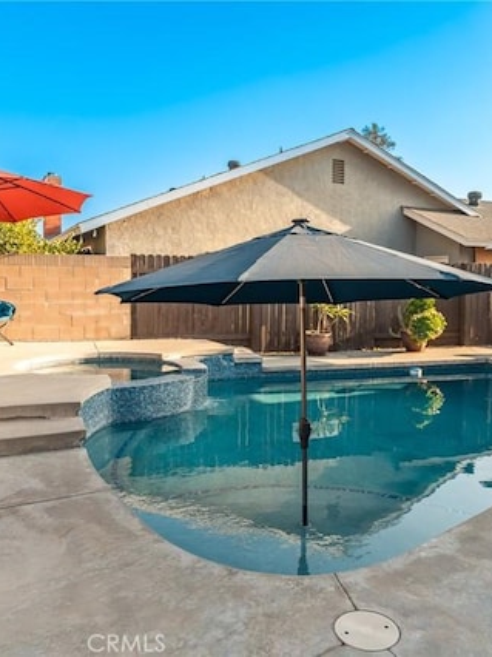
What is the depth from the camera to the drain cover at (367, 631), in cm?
245.9
